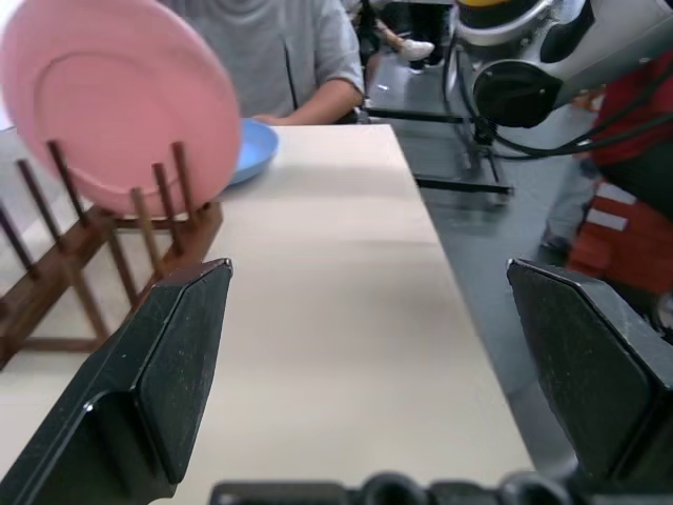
Query: Depth estimate for the spot at column 213, row 361, please. Round it. Use a full sentence.
Result: The spot at column 213, row 361 lies at roughly 9 centimetres from the camera.
Query: What's the depth to the spot at column 586, row 20? Round it. Use a full sentence.
Result: In this image, the depth of the spot at column 586, row 20 is roughly 28 centimetres.
Query: Checking: how far is the spot at column 478, row 352 from the spot at column 190, row 77? Round it. Use a full sentence.
Result: The 3D distance between the spot at column 478, row 352 and the spot at column 190, row 77 comes to 29 centimetres.
Query: The spot at column 478, row 352: less than 10 centimetres from camera? (yes/no)
Result: No
Query: what depth is the spot at column 22, row 251 at
Round it. Use a full sentence.
Result: The distance from the camera to the spot at column 22, row 251 comes out to 33 centimetres.
Query: Distance of the spot at column 190, row 77 from the lens? Round it. Use a full sentence.
Result: In camera coordinates, the spot at column 190, row 77 has a depth of 31 centimetres.
